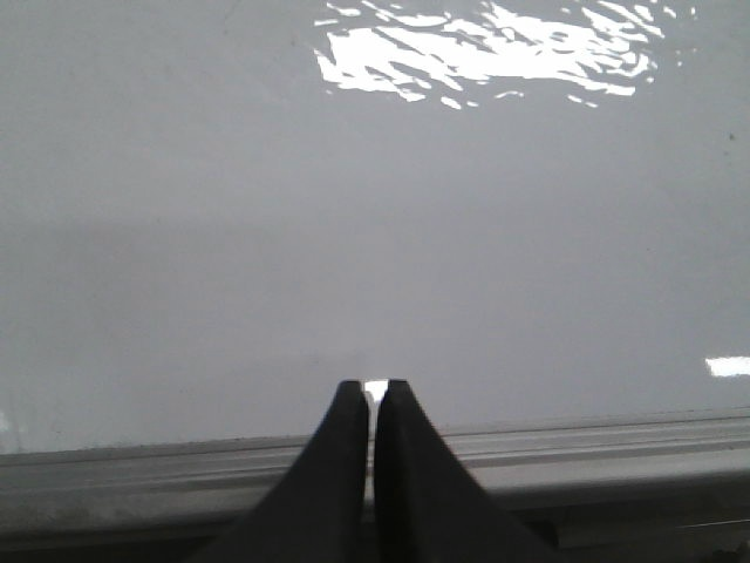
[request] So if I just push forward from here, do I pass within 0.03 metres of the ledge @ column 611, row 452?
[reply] no
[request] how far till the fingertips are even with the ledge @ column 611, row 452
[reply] 0.028 metres
